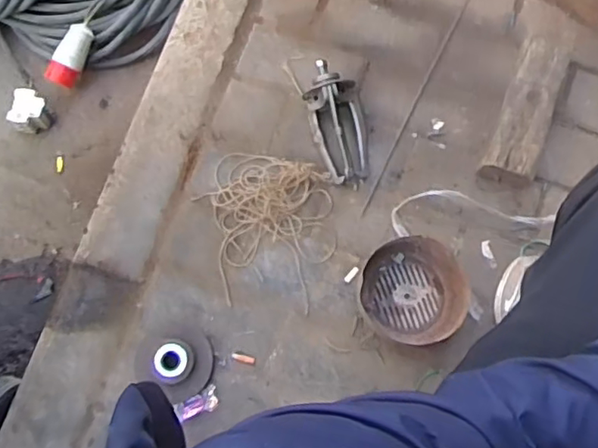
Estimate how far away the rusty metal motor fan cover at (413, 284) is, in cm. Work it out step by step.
Endpoints: (358, 291), (470, 291)
True span ≈ 18.4 cm
Span in the image = 470 - 358 = 112 px
Focal length ≈ 590 px
Distance from the camera = focal length * true span / span in the image = 590 * 18.4 / 112 = 96.9 cm
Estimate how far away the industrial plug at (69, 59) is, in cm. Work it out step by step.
Endpoints: (85, 24), (57, 84)
True span ≈ 13.9 cm
Span in the image = sqrt((85 - 57)^2 + (84 - 24)^2) = 66 px
Distance from the camera = focal length * true span / span in the image = 590 * 13.9 / 66 = 124.3 cm
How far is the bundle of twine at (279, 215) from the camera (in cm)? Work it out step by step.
Endpoints: (230, 153), (230, 306)
True span ≈ 26.5 cm
Span in the image = 306 - 153 = 153 px
Distance from the camera = focal length * true span / span in the image = 590 * 26.5 / 153 = 102.2 cm
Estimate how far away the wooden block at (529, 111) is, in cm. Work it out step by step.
Endpoints: (551, 43), (502, 183)
True span ≈ 26.5 cm
Span in the image = sqrt((551 - 502)^2 + (183 - 43)^2) = 148 px
Distance from the camera = focal length * true span / span in the image = 590 * 26.5 / 148 = 105.6 cm
